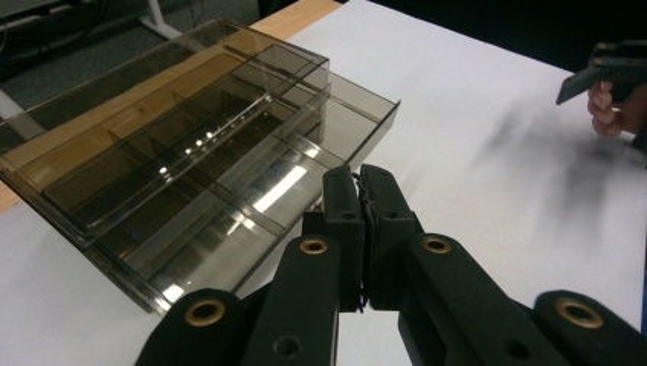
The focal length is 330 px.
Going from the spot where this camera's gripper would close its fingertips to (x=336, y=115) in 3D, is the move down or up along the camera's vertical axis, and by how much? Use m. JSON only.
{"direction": "up", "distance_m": 0.073}

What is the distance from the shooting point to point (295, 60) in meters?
0.301

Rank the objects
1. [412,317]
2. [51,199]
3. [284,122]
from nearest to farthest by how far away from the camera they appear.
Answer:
[412,317] → [51,199] → [284,122]

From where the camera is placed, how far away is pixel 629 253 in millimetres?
311

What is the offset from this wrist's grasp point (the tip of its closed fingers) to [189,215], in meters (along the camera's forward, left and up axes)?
(0.101, 0.096, -0.014)

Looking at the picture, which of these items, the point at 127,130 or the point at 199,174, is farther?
the point at 127,130

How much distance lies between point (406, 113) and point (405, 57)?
0.433ft

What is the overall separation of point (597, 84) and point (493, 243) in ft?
0.608

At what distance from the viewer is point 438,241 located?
75 millimetres

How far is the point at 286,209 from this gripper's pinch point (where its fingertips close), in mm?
207

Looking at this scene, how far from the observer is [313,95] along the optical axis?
0.973 feet

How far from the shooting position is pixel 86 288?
0.257 metres

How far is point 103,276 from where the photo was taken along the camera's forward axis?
263mm

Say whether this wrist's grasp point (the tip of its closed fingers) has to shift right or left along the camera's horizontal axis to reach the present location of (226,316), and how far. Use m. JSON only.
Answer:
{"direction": "left", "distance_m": 0.026}

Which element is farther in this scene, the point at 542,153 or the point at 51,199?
the point at 542,153

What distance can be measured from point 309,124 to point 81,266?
225 millimetres

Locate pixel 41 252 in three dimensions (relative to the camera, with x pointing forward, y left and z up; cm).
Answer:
(27.2, 23.3, -5.7)

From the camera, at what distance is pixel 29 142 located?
24.1 centimetres

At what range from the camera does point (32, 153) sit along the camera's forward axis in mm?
246

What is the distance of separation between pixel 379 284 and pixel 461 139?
35.2cm

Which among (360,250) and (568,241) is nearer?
(360,250)

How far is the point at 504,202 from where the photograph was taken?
0.339 meters

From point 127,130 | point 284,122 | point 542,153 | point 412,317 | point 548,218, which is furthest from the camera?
point 542,153

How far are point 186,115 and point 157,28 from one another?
1.730 metres

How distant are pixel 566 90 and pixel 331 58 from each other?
0.962ft

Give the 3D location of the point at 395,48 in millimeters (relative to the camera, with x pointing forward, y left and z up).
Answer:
(512, -112, 210)

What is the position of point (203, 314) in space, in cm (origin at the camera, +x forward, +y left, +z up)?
(6.0, 2.2, -2.4)
